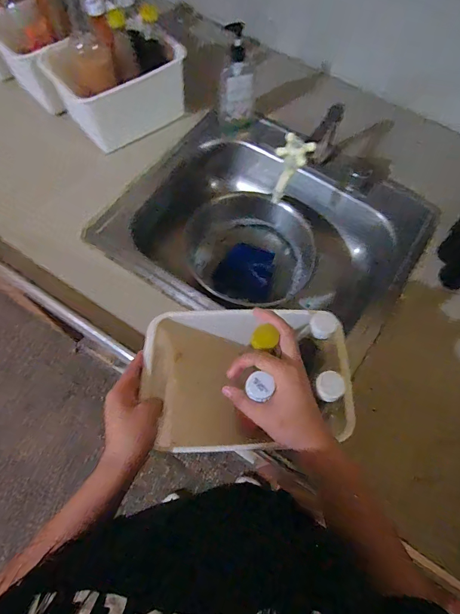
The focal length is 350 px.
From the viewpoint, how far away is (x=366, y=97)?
88.6cm

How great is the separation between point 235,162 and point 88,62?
1.183 ft

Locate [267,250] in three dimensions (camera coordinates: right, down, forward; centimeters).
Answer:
(9.4, -13.6, 87.5)

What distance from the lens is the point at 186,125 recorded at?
889 mm

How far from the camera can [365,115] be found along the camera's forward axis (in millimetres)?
893

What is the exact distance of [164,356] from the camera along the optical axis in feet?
1.629

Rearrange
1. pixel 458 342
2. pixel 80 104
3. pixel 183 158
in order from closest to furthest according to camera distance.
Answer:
pixel 458 342 < pixel 80 104 < pixel 183 158

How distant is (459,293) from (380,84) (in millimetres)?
721

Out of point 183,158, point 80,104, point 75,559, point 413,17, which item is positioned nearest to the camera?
point 75,559

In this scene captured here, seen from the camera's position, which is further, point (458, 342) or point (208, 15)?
point (208, 15)

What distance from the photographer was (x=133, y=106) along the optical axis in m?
0.795

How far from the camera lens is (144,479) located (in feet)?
1.309

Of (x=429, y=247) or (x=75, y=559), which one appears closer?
(x=75, y=559)

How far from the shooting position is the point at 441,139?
832mm

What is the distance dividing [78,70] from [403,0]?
84.2 cm

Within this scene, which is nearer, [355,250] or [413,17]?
[355,250]

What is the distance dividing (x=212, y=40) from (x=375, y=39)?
0.461m

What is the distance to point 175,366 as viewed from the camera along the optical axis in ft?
1.949

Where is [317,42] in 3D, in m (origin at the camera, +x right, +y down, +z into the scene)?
(0.255, -0.757, 1.077)

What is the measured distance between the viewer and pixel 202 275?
813 mm

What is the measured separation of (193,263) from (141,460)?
505 mm

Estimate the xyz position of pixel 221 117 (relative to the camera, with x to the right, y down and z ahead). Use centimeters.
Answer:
(-1.7, -42.5, 83.6)

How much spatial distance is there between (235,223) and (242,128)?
225 mm
